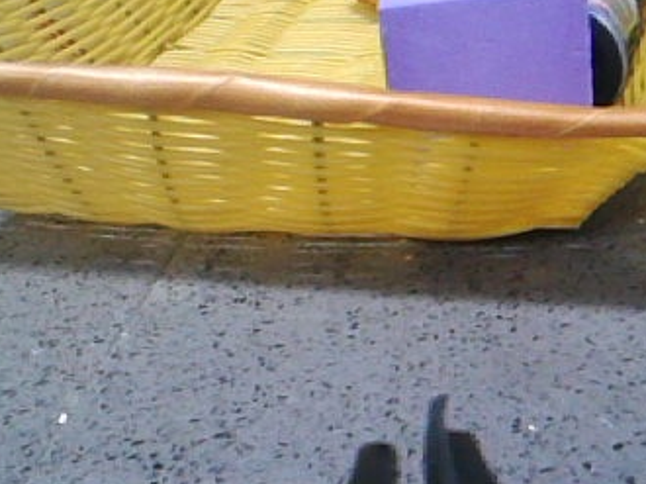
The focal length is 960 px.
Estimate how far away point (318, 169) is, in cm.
26.4
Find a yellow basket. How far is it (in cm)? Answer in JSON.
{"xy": [186, 110], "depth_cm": 25.2}
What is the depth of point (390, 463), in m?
0.106
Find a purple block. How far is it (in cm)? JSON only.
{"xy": [500, 32], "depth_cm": 27.2}
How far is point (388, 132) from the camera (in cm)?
24.6
